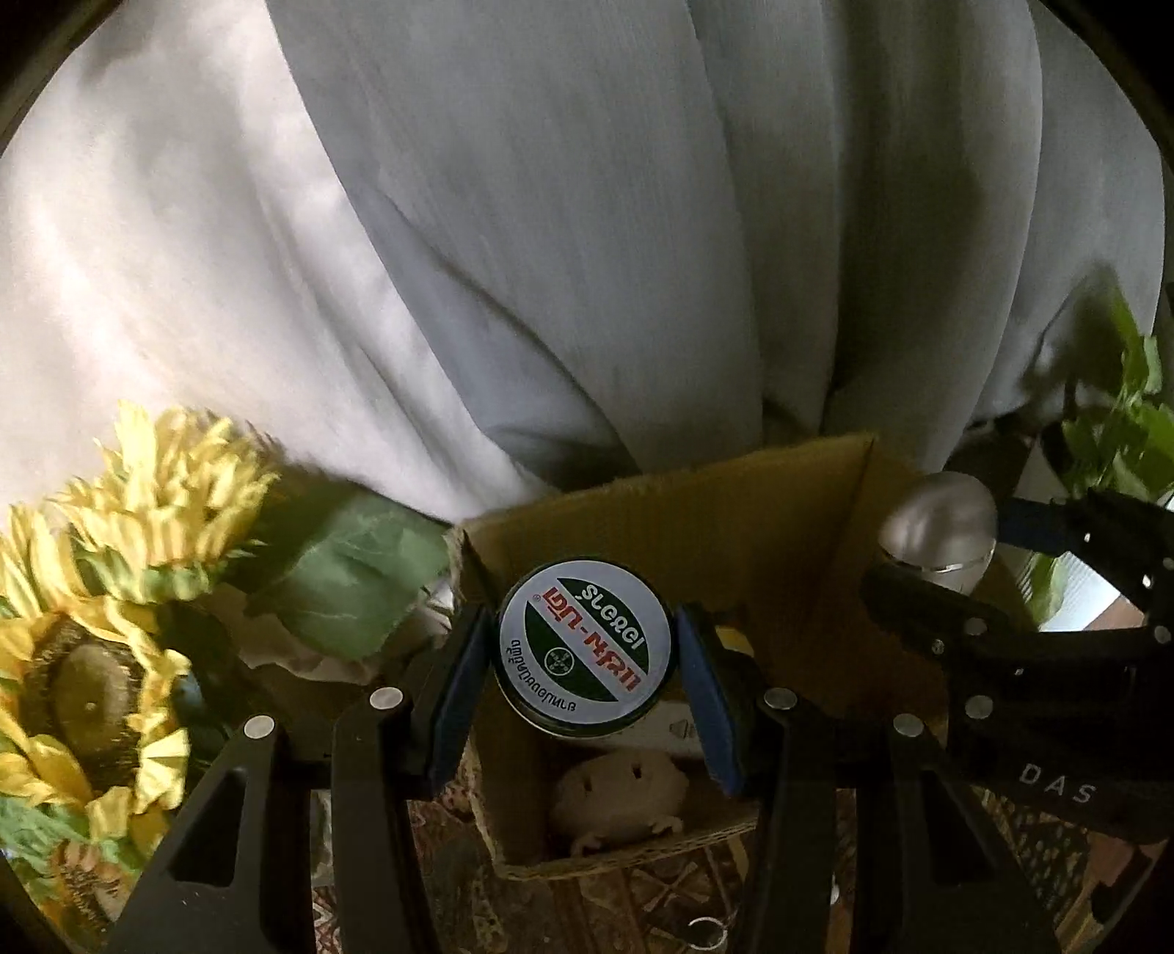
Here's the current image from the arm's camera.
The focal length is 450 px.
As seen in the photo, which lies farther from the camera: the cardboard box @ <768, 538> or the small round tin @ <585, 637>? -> The cardboard box lies farther out.
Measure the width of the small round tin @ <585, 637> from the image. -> That'd be about 0.04 metres.
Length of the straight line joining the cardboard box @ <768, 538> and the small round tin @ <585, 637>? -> I'd say 0.18 metres.
